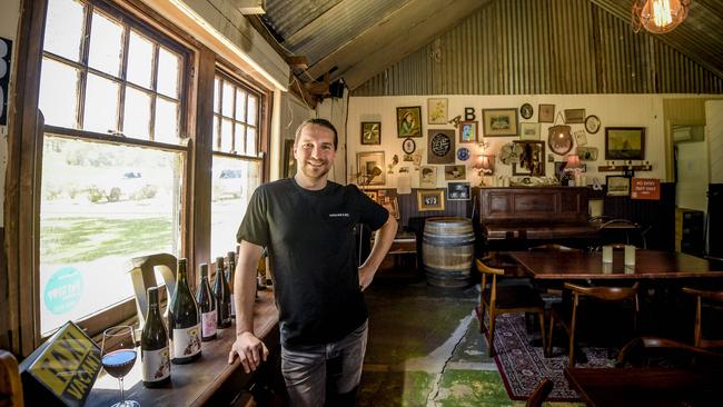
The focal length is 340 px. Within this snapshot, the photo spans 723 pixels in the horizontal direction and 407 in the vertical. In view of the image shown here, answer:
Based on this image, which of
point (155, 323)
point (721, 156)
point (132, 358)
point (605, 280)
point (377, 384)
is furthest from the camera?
point (721, 156)

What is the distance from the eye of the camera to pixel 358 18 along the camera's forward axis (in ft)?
12.2

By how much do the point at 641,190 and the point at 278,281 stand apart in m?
7.42

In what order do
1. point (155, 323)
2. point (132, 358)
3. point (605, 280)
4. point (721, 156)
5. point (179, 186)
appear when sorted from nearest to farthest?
1. point (132, 358)
2. point (155, 323)
3. point (179, 186)
4. point (605, 280)
5. point (721, 156)

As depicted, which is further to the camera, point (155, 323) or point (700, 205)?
point (700, 205)

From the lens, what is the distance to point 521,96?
6.55m

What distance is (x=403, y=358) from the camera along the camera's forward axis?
3.36 m

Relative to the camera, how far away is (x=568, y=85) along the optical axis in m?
6.51

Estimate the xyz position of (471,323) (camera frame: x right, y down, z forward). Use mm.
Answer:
(1357, 1481, 4219)

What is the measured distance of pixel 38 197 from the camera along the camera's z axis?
4.16ft

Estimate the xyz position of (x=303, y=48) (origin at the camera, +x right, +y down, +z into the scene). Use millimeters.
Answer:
(-614, -1631, 3580)

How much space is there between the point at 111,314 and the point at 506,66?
23.3 ft

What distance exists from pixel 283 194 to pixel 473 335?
3188mm

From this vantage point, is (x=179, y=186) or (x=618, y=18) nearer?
(x=179, y=186)

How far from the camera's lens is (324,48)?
3896 millimetres

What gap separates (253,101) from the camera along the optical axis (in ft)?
10.9

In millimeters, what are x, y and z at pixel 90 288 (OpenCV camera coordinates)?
(-1274, 400, 1602)

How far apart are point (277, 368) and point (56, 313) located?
1.24 metres

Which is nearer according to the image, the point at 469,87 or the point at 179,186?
the point at 179,186

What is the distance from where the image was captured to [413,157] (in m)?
6.62

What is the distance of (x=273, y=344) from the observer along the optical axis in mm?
1990

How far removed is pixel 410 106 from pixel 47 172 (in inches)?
235

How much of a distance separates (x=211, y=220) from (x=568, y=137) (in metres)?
6.54
